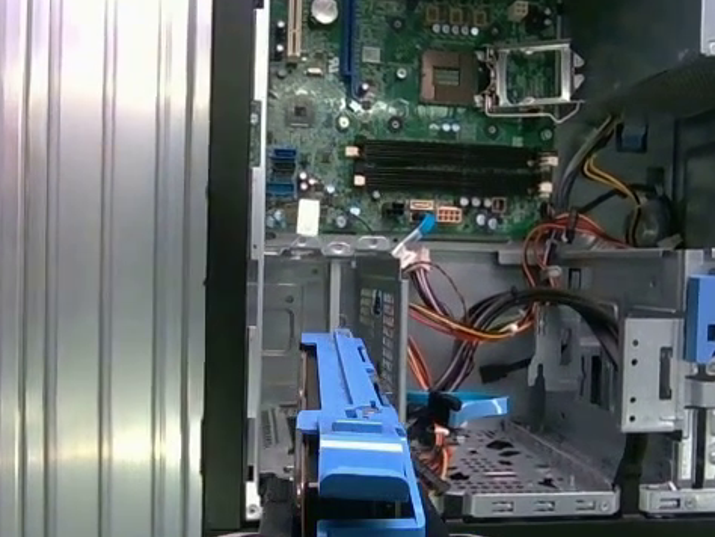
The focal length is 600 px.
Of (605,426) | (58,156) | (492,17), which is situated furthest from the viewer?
(492,17)

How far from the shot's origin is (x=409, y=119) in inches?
17.71

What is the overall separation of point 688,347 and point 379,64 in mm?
278

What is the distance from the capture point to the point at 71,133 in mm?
426

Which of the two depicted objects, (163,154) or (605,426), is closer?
(605,426)

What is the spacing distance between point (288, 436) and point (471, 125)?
0.866 ft

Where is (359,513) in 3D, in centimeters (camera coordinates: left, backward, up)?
(0.0, -11.8, -4.9)

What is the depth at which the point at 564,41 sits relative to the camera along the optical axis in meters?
0.446

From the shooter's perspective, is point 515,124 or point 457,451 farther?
point 515,124

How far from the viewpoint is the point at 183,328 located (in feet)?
1.451

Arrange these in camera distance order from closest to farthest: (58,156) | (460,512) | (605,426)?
1. (460,512)
2. (605,426)
3. (58,156)

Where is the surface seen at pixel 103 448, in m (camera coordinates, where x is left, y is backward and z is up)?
(0.190, -0.432, -0.135)

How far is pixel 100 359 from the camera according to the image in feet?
1.414

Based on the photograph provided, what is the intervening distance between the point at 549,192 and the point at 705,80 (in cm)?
12.5

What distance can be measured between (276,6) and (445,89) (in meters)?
0.138

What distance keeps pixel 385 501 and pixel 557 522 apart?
22.9 centimetres

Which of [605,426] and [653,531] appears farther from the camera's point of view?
[605,426]

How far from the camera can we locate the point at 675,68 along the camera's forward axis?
356mm

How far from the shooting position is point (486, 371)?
1.569 ft

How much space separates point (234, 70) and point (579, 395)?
0.321 metres

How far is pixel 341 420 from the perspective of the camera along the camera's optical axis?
135 millimetres

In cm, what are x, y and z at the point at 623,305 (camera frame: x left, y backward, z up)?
(-16.4, -38.0, -2.3)

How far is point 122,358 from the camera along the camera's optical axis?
43.4cm
